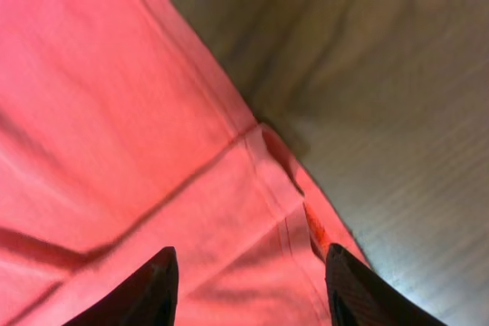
How deep is the red cloth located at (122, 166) relative to the fingertips, in the gripper's pointing direction?
(1) 0.054 metres (2) 0.103 metres
Answer:
2
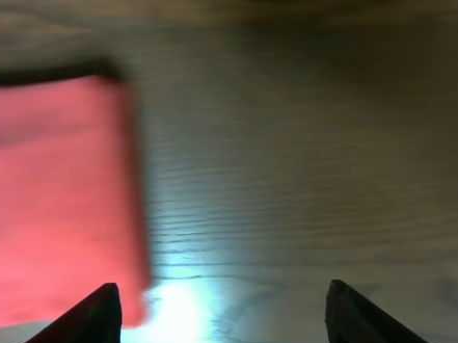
How deep is the red cloth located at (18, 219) relative to the fingertips, in the gripper's pointing direction?
(1) 0.123 metres (2) 0.079 metres (3) 0.051 metres
Answer:
1
